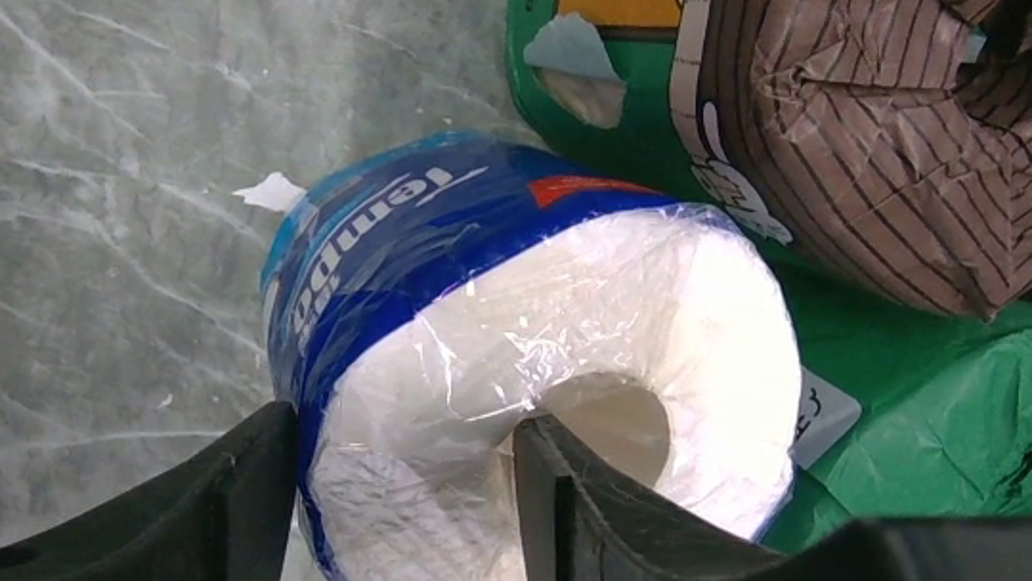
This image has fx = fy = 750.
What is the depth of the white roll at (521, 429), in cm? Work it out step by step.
True size ≈ 10.0 cm
Endpoints: (320, 561), (766, 269)
Apparent size = sqrt((766 - 320)^2 + (561 - 269)^2) = 533 px
Depth = focal length * true size / apparent size = 750 * 10.0 / 533 = 14.1 cm
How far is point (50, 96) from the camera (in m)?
0.199
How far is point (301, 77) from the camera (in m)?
0.213
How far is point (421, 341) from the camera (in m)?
0.128
